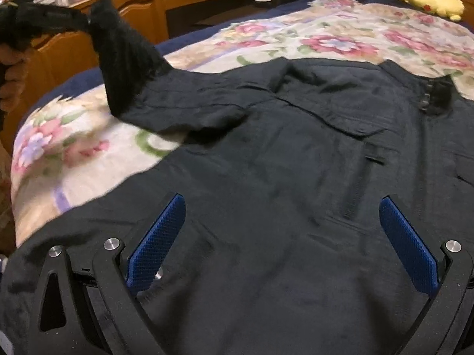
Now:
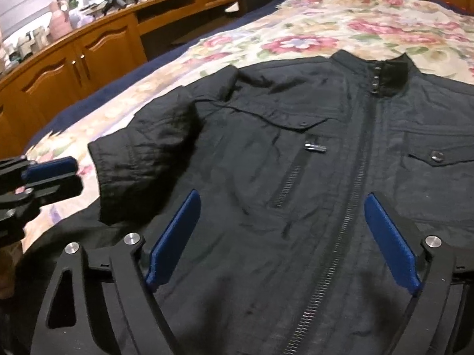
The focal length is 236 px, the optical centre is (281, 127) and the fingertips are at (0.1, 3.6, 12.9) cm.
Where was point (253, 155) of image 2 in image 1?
[314, 157]
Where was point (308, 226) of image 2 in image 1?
[380, 240]
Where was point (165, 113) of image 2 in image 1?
[210, 94]
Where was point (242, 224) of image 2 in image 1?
[311, 235]
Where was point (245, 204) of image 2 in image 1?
[312, 211]
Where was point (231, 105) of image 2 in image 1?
[283, 98]
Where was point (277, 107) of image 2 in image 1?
[332, 109]
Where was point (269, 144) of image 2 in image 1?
[330, 147]
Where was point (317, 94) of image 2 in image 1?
[372, 102]
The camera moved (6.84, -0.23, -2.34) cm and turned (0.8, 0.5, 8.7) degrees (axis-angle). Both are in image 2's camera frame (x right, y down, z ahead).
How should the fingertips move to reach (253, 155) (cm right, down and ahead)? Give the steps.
Match in image 1: (314, 157)
Lens distortion: small
Without the rotation = (314, 157) rotated by (-0.8, -0.5, -8.7) degrees = (316, 155)
Disparity in x = 316 − 253 = 63 px
Pixels from centre = 316 − 281 = 35 px
Depth = (focal length × move right − pixels from centre × move ahead) ÷ disparity = (236 × 6.84 − 35 × (-2.34)) ÷ 63 = (1614.24 − (-81.9)) ÷ 63 = 1696.14 ÷ 63 = 26.9 cm
Right of the camera = (x − centre x) × depth ÷ focal length = (253 − 281) × 26.9 ÷ 236 = -3.2 cm
Down from the camera = (y − centre y) × depth ÷ focal length = (155 − 127) × 26.9 ÷ 236 = 3.2 cm
From the fingertips = (right, down, depth) − fingertips = (-3.2, 3.2, 26.9) − (0.1, 3.6, 12.9) = (-3.3, -0.4, 14.0) cm
Between the fingers? no
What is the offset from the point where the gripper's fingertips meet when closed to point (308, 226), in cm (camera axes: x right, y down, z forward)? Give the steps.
Match in image 1: (380, 240)
Lens distortion: too large to triangulate
Depth ≈ 18.4 cm
Right of the camera ≈ 2.2 cm
Down from the camera ≈ 8.3 cm
From the fingertips = (right, down, depth) − fingertips = (2.2, 8.3, 18.4) − (0.1, 3.6, 12.9) = (2.1, 4.7, 5.5) cm
Between the fingers? no
